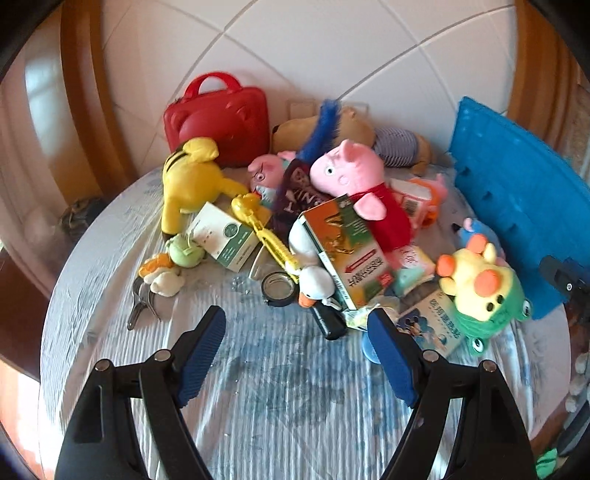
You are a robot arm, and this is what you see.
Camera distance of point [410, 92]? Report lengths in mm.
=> Around 531 mm
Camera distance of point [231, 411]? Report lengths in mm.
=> Around 229 mm
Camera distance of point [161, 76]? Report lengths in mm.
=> Around 468 mm
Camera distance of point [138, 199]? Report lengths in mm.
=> Around 552 mm
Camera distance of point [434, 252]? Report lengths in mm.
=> Around 399 mm
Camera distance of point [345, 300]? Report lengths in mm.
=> Around 281 mm
